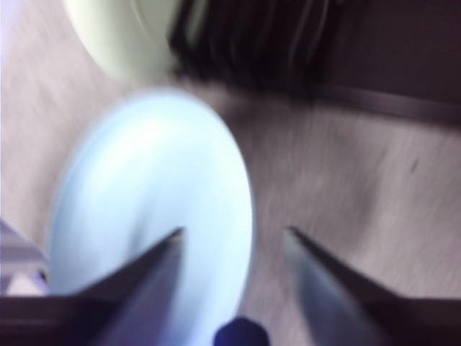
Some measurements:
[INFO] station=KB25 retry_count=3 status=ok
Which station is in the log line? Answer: The station is KB25.
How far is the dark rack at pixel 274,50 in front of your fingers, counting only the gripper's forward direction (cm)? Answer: 24.1 cm
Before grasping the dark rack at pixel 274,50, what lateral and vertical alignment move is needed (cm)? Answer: 3.9 cm to the right, 6.7 cm up
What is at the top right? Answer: It is a dark object that looks like a rack or tray.
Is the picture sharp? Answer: No, it's quite blurry.
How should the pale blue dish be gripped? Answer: Gently, by its rim.
